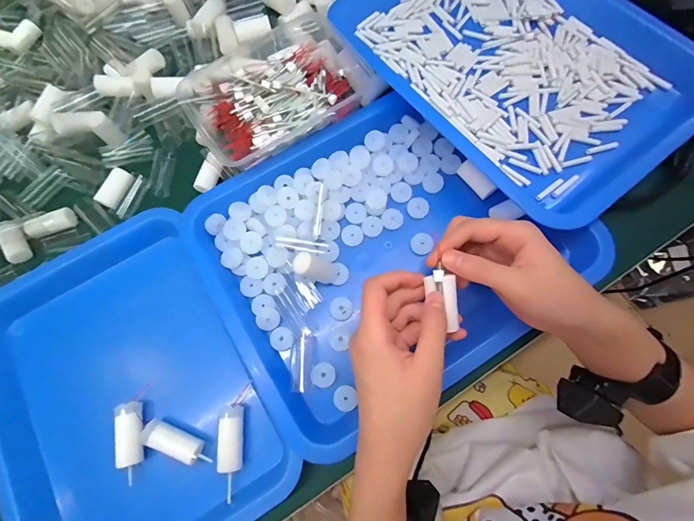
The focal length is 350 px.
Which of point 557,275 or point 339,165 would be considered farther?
point 339,165

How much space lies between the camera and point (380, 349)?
0.24 metres

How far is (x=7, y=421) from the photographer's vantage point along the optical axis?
30.1 cm

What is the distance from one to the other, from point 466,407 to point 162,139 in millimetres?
475

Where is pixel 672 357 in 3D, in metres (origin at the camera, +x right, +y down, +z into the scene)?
(0.273, 0.082, 0.297)

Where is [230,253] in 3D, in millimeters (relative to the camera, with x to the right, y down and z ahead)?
(-110, -7, 336)

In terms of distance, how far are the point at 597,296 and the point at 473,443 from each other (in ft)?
0.83

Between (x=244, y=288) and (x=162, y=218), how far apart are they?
10.8 centimetres

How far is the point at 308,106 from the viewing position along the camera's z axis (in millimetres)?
355

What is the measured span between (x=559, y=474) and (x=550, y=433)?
0.134ft

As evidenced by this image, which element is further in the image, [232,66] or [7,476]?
[232,66]

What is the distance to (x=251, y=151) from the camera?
0.34 metres

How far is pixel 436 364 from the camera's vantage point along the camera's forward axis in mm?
237

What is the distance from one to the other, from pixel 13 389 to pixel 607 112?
2.018 feet

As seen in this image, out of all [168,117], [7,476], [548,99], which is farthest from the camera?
[168,117]

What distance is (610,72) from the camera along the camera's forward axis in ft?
1.19

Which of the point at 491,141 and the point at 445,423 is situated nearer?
the point at 491,141

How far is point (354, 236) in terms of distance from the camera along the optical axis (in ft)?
1.14

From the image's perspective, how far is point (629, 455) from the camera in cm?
38.9

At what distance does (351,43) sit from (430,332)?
0.29 meters

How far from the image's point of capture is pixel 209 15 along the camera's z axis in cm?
40.9

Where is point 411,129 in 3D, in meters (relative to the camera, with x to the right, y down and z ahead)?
(0.068, -0.139, 0.375)

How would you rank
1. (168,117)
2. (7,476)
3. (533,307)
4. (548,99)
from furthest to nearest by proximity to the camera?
(168,117) > (548,99) > (7,476) > (533,307)
